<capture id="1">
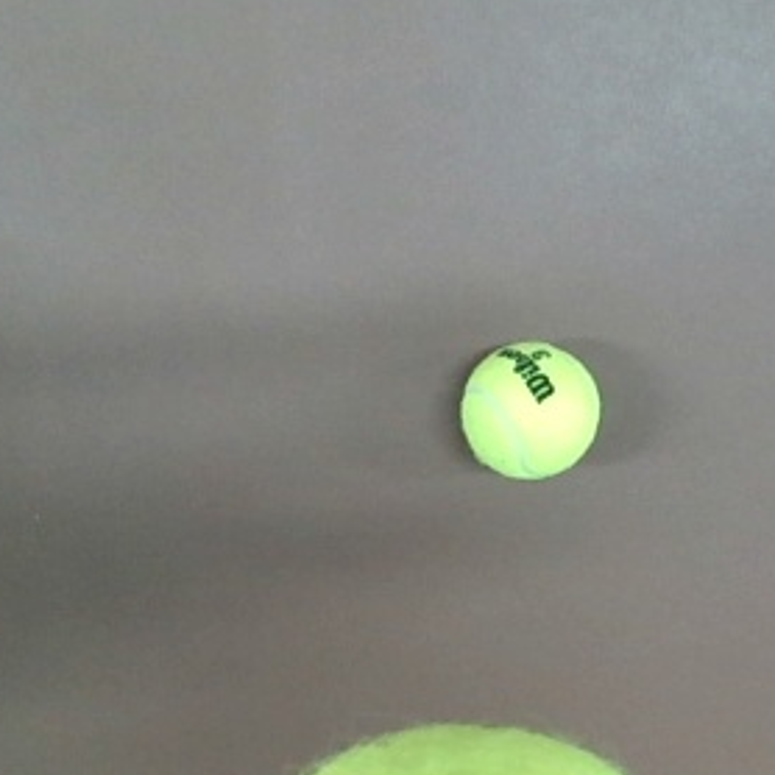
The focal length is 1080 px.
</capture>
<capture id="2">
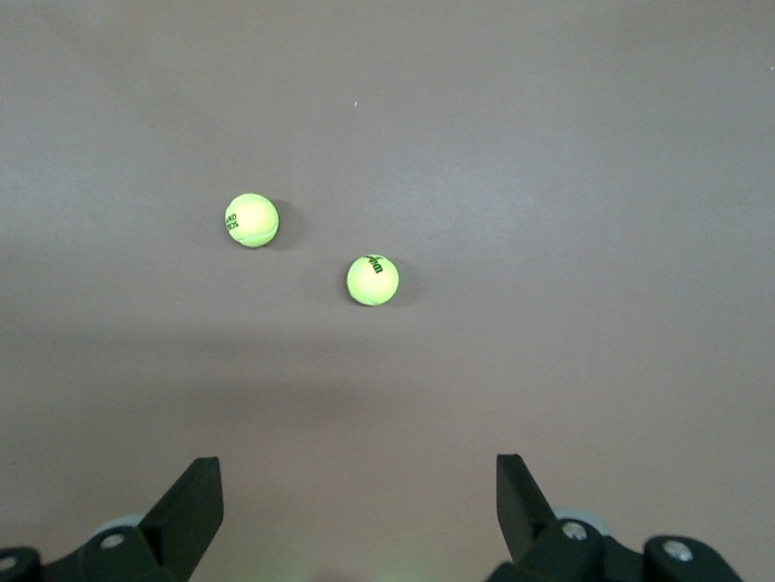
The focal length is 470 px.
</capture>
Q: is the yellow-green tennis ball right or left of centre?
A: left
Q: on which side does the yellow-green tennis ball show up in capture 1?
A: right
